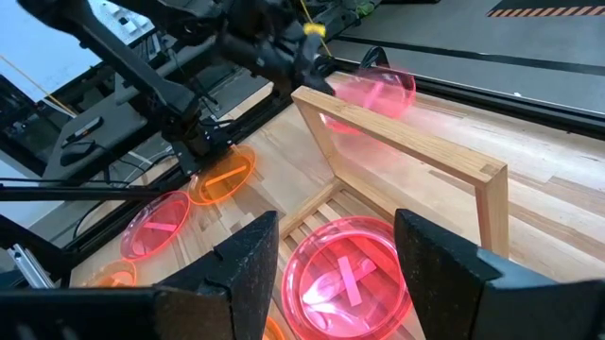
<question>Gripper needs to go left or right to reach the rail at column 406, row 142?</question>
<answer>right</answer>
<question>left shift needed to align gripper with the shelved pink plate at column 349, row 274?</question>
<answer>no</answer>
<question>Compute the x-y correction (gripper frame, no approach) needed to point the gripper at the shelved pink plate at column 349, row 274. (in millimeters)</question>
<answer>right by 37; down by 185</answer>
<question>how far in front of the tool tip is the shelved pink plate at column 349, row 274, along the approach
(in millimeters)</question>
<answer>199</answer>
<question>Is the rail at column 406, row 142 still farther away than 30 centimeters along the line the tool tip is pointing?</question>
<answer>no</answer>
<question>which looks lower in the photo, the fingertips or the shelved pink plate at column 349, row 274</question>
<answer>the shelved pink plate at column 349, row 274</answer>
